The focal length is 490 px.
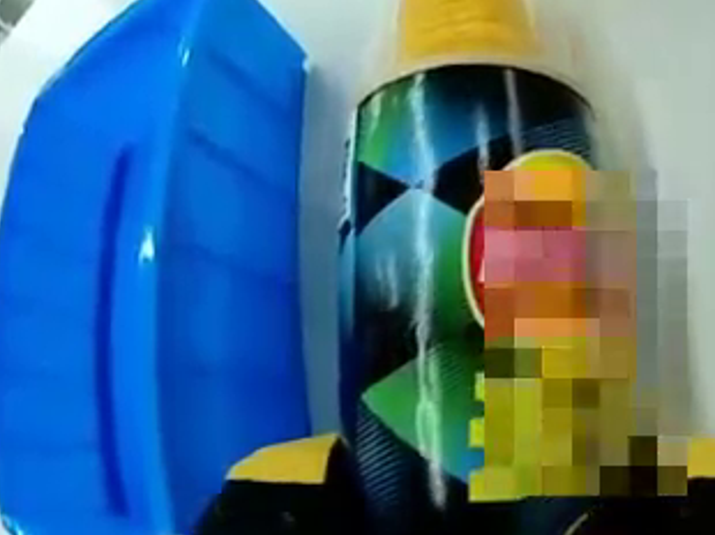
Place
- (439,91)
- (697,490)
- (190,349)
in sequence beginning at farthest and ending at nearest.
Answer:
(190,349), (439,91), (697,490)

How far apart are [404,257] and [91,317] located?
23.0cm

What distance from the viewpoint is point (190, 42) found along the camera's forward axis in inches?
5.47

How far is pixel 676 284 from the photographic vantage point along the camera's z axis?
4.68 inches

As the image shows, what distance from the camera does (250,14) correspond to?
0.17 meters

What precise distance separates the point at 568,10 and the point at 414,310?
143 millimetres

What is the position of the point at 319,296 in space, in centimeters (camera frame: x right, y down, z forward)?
(-1.4, 1.1, 18.2)

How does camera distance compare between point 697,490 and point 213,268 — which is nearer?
point 697,490

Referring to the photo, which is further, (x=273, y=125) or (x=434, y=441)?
(x=273, y=125)

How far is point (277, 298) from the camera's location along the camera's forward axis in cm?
17.1

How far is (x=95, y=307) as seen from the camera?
0.25 m

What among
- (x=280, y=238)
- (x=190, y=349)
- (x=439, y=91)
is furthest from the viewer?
(x=280, y=238)

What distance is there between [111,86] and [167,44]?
0.05 m

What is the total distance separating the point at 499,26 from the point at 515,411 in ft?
0.27

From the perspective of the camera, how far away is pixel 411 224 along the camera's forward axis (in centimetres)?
9.0

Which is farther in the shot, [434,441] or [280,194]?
[280,194]

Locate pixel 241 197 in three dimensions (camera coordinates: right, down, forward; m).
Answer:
(-0.040, -0.022, 0.160)

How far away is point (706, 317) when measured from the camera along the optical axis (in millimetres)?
112

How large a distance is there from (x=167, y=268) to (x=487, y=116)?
0.289ft

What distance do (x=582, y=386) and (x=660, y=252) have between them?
0.07 m

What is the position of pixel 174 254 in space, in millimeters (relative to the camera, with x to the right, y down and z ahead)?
(-50, -2, 125)

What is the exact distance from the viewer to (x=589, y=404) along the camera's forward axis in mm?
75

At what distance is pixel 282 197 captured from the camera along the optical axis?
0.18m
